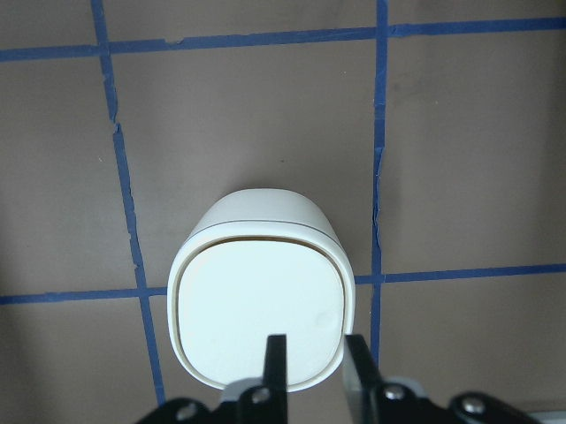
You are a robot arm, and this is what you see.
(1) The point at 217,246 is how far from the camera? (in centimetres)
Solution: ~26.4cm
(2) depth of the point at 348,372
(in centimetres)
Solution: ~14.7cm
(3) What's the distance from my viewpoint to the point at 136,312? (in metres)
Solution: ~0.435m
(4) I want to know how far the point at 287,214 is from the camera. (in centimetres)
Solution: ~30.6cm
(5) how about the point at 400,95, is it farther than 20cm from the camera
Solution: yes
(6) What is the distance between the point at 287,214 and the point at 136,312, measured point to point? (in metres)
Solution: ~0.232m
